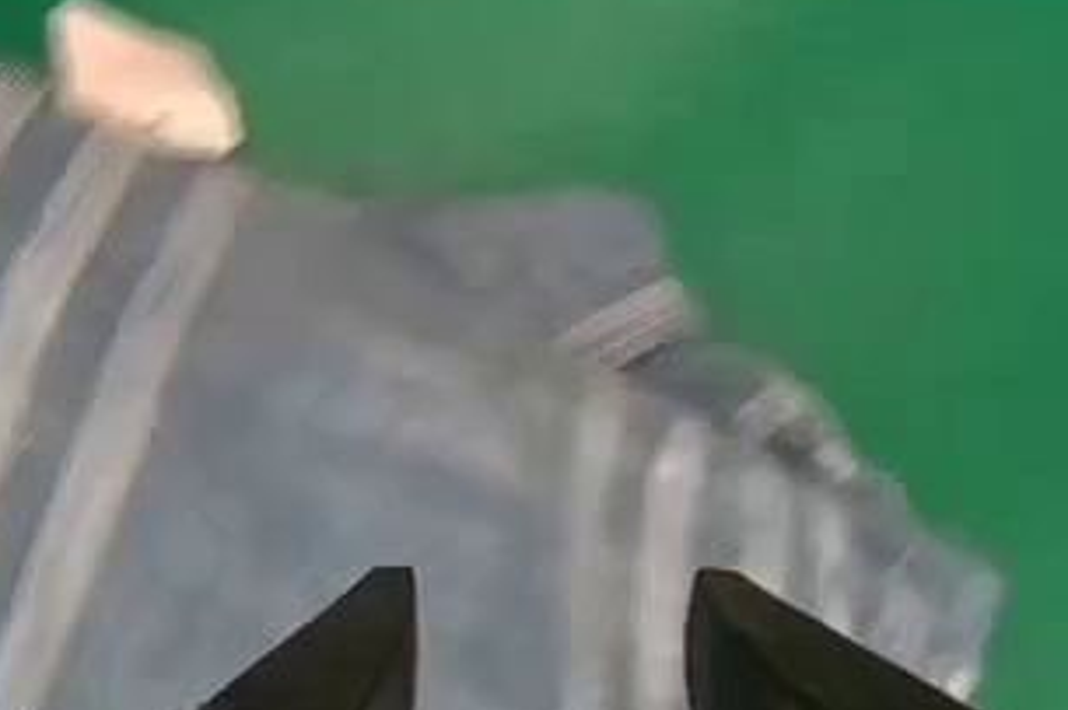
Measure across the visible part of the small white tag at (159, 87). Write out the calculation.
Actual size ≈ 4.9 cm
Edge pixels: (46, 40), (242, 123)
Size in the image = √((242 − 46)² + (123 − 40)²) = 213 px
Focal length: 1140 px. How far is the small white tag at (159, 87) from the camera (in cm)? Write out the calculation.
Depth = focal length × actual size ÷ size in the image = 1140 × 4.9 ÷ 213 = 26.2 cm
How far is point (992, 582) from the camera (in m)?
0.272
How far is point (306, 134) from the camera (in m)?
0.270
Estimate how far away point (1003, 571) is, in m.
0.273
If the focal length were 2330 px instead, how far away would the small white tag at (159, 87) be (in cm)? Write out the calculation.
Depth = focal length × actual size ÷ size in the image = 2330 × 4.9 ÷ 213 = 53.6 cm
